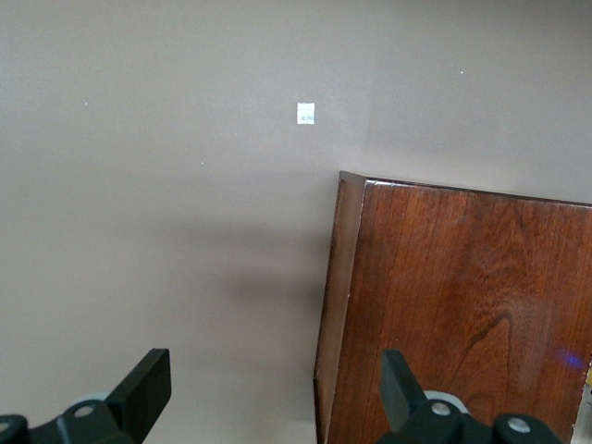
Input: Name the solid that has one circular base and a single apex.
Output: A cone
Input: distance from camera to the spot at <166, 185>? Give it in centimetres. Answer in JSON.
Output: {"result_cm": 53.0}
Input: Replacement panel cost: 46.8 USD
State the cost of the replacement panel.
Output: 46.8 USD
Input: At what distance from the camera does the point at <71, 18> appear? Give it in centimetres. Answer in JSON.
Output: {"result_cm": 48.8}
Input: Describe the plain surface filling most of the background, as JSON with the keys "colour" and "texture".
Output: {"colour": "greyish beige", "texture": "smooth"}
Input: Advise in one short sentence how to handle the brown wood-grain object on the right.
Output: Hold it firmly by its sides and avoid knocking or scraping its edges.
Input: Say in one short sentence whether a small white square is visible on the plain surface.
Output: Yes, there is a small white square on the plain surface.
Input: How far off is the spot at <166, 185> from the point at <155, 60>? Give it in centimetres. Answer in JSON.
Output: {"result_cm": 17.5}
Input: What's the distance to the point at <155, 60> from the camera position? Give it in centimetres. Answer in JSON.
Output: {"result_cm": 49.9}
